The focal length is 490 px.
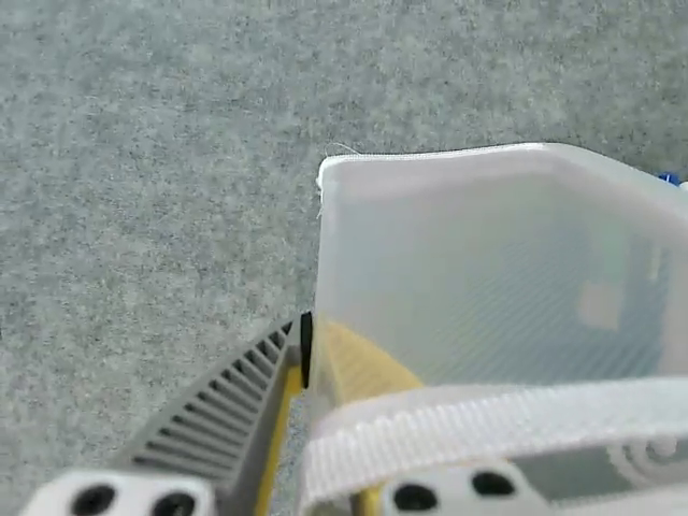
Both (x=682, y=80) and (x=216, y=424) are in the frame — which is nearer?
(x=216, y=424)

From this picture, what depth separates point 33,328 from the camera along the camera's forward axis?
263 mm

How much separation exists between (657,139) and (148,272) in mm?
278

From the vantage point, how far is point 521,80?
0.258 metres

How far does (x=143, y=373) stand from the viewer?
26.1 centimetres

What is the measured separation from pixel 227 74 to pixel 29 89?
10.7 centimetres

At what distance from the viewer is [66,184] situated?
262 millimetres

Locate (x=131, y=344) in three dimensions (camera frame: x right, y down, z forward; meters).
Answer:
(-0.107, 0.050, 0.262)

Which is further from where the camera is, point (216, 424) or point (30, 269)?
point (30, 269)

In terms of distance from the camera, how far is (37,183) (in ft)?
0.862

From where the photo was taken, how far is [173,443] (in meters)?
0.071

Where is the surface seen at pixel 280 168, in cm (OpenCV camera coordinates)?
(-2.8, -4.4, 26.0)

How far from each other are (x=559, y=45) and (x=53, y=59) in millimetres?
268

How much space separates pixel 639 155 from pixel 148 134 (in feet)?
0.851

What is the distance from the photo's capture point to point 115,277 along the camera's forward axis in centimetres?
26.2

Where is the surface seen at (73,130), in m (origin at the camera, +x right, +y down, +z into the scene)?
(-0.138, -0.065, 0.262)

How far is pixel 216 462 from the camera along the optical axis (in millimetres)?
69

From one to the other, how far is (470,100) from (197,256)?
167mm

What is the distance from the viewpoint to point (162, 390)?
0.261 meters

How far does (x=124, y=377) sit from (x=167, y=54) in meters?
0.174

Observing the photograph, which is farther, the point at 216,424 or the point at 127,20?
the point at 127,20
